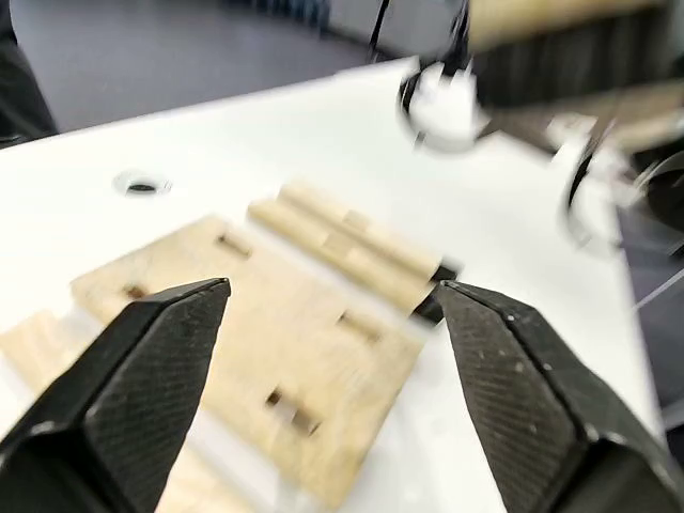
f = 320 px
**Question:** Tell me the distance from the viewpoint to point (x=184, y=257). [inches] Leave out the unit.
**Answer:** 11.0

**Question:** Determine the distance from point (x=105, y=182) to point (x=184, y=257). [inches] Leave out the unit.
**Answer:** 6.8

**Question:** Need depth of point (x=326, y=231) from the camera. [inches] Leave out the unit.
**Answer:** 14.0

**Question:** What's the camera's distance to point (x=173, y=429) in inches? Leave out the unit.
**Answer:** 2.8

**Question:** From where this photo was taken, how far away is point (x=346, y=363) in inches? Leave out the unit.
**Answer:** 9.3

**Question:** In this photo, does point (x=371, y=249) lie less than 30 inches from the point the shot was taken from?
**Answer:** Yes

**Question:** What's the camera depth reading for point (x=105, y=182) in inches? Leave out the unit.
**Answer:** 14.1

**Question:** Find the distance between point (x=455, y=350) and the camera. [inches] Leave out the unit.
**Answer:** 3.5

